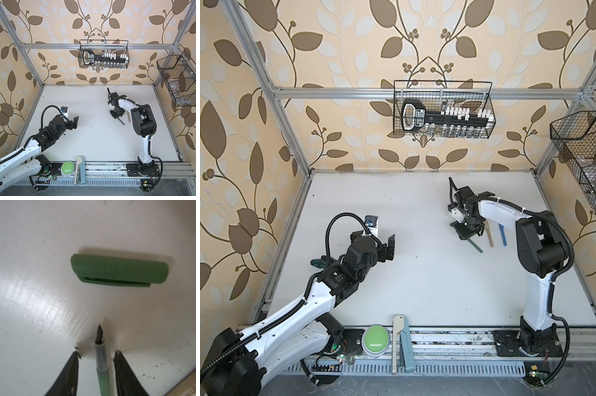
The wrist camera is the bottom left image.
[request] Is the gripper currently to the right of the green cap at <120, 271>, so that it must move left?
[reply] No
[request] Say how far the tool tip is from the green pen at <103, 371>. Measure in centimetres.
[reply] 1.8 centimetres
